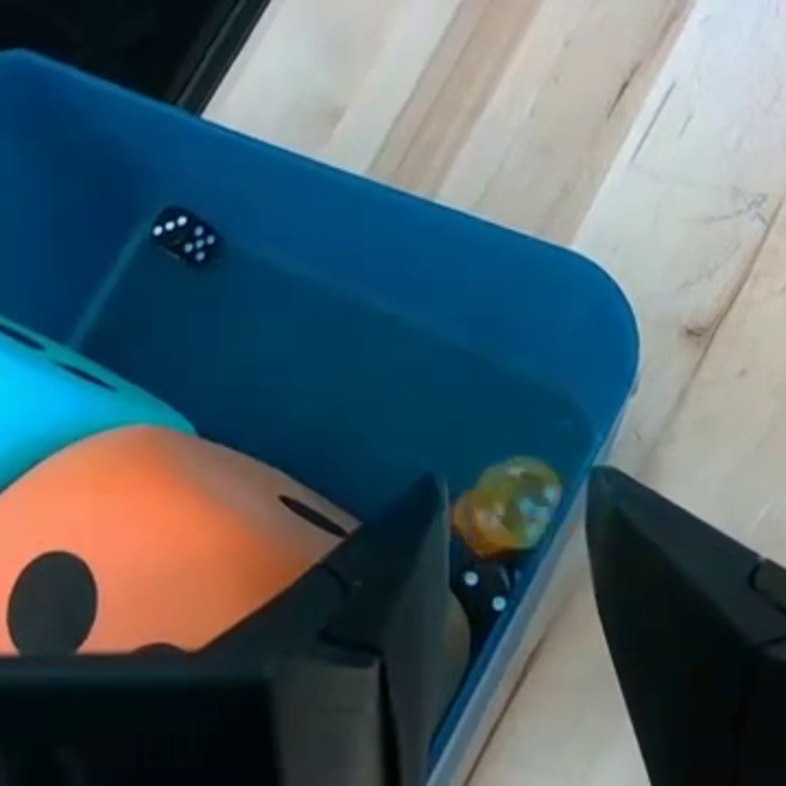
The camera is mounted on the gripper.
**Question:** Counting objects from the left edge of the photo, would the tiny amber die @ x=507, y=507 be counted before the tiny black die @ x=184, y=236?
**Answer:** no

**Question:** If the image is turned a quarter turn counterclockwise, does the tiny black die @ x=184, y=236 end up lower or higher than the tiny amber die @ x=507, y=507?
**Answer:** lower

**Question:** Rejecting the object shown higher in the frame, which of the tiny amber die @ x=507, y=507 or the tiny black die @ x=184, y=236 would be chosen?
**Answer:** the tiny amber die

